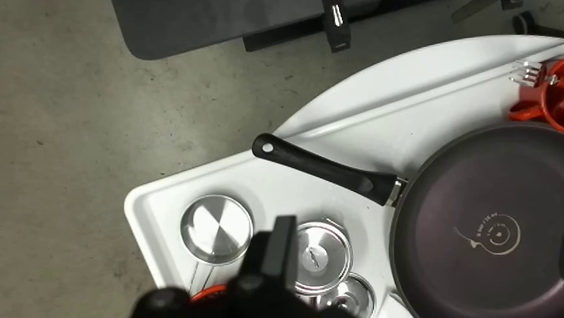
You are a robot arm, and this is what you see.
Q: Depth order question: does pixel (x=239, y=119) come after the white tray at pixel (x=387, y=143) going away from the camera? Answer yes or no.
A: Yes
Q: how far apart the white tray at pixel (x=387, y=143) and pixel (x=10, y=85)
A: About 1.29 meters, straight-line.
Q: I'm trying to figure out if pixel (x=95, y=220) or pixel (x=445, y=254) is closer to the camera. Which?
A: Pixel (x=445, y=254) is in front.
Q: Q: distance between pixel (x=239, y=119) and pixel (x=445, y=254)?
A: I get 0.92 meters.
Q: Checking: how far is pixel (x=243, y=52) from my camera right now?
A: Its depth is about 1.43 meters.
